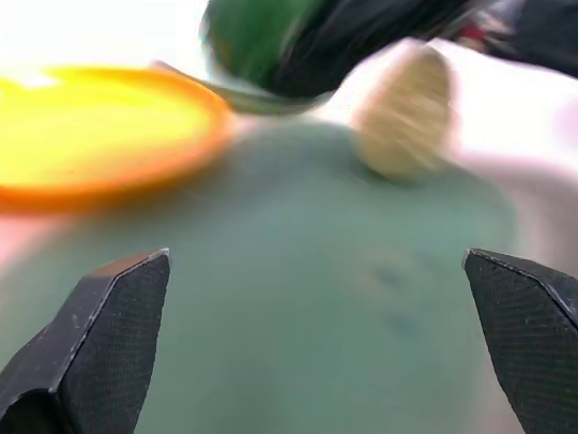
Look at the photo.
By how much does the camera's distance to the spot at pixel 565,44 exceed its distance to the spot at pixel 94,329? Answer: 18.2 centimetres.
Let me check the distance from the spot at pixel 4,329 to the spot at pixel 123,268. Answer: 12.4 centimetres.
Estimate, in the real 3D scene, the distance from the spot at pixel 349,171 to the spot at pixel 94,329. Answer: 25.9 centimetres.
